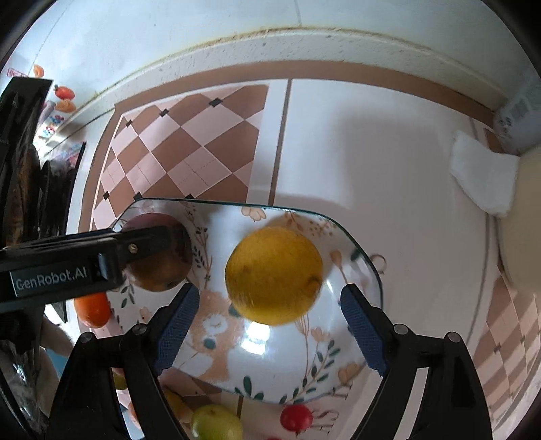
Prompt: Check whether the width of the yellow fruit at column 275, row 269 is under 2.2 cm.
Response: No.

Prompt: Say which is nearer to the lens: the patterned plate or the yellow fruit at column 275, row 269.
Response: The yellow fruit sits closer.

